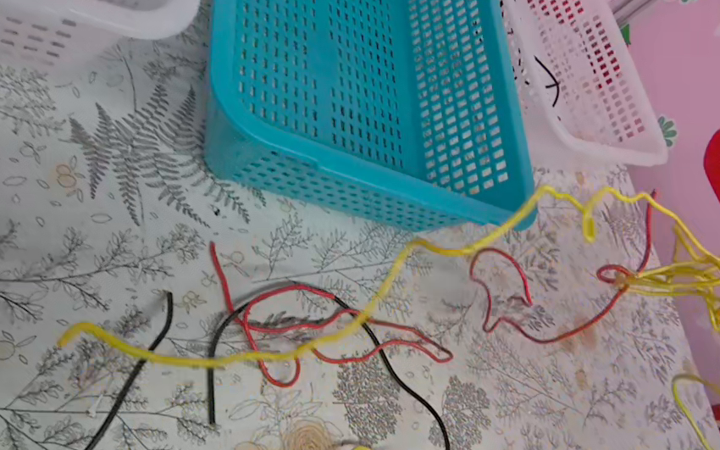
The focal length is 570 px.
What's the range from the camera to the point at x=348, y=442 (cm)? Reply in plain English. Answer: About 39 centimetres.
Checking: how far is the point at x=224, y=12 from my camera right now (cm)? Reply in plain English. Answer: The camera is 32 centimetres from the point at x=224, y=12.
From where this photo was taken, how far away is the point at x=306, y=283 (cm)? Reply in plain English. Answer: I'd estimate 41 centimetres.
